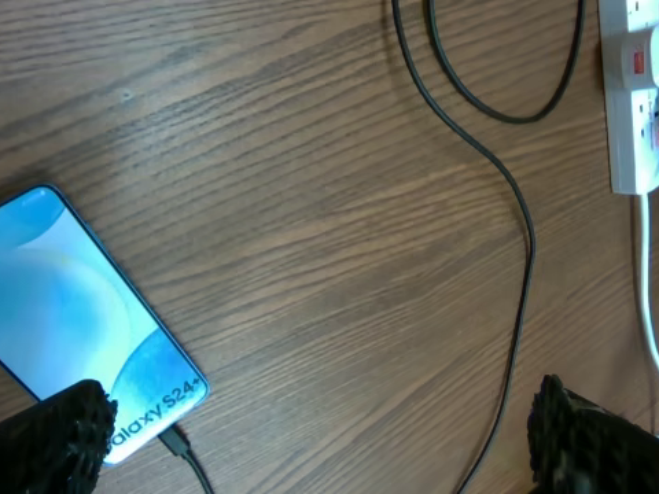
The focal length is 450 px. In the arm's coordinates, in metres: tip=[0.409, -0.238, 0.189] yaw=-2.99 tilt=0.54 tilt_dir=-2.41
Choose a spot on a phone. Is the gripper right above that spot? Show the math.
Phone: pixel (21, 275)
Going straight down, the gripper lands at: (177, 252)
Gap right in the image ≈ -0.080 m
Gap up in the image ≈ -0.005 m
Image right, in the arm's axes = (cos(yaw), sin(yaw)) = (cos(-2.99), sin(-2.99)) = (-0.989, -0.151)
Image up, in the arm's axes = (-sin(yaw), cos(yaw)) = (0.151, -0.989)
Move = gap right × image right + gap up × image up = -0.080 × (-0.989, -0.151) + (-0.005) × (0.151, -0.989) = (0.078, 0.017) m
Target = tip + move = (0.409, -0.238) + (0.078, 0.017) = (0.487, -0.221) m
Length of the move = √(0.078² + 0.017²) = 0.080 m
Lined up (within 0.02 m)? 0.080 ≥ 0.02, so no
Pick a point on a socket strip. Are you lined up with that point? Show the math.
Socket strip: pixel (637, 132)
Going straight down, the gripper lands at: (177, 252)
Gap right in the image ≈ 0.405 m
Gap up in the image ≈ 0.089 m
Image right, in the arm's axes = (cos(yaw), sin(yaw)) = (cos(-2.99), sin(-2.99)) = (-0.989, -0.151)
Image up, in the arm's axes = (-sin(yaw), cos(yaw)) = (0.151, -0.989)
Move = gap right × image right + gap up × image up = 0.405 × (-0.989, -0.151) + 0.089 × (0.151, -0.989) = (-0.387, -0.149) m
Target = tip + move = (0.409, -0.238) + (-0.387, -0.149) = (0.022, -0.387) m
Length of the move = √((-0.387)² + (-0.149)²) = 0.415 m
Lined up (within 0.02 m)? 0.415 ≥ 0.02, so no
